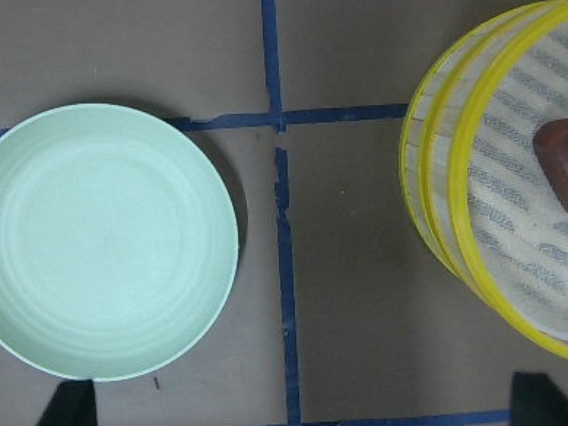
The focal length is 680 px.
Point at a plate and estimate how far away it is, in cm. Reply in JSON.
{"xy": [98, 234], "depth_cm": 50.0}
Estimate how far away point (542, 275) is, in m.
0.421
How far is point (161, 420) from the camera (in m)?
0.520
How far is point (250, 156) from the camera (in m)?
0.500
